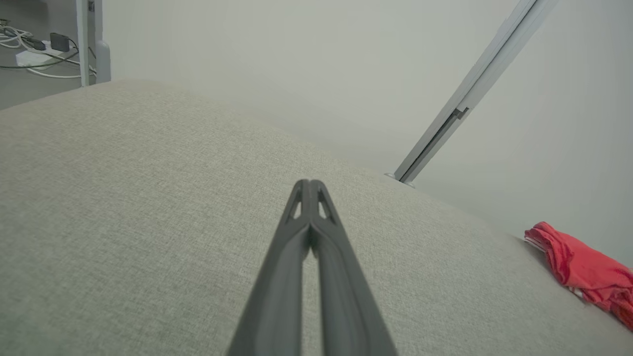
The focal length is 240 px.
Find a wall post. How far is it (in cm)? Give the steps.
Location: (460, 108)
Opposite edges: (463, 79), (484, 95)
Span in the image = √((484 - 463)² + (95 - 79)²) = 26 px
Physical span ≈ 7.1 cm
Depth = focal length × physical span / span in the image = 240 × 7.1 / 26 = 65.5 cm
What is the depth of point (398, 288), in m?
0.240
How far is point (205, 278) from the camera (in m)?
0.182
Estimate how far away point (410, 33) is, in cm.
57.9
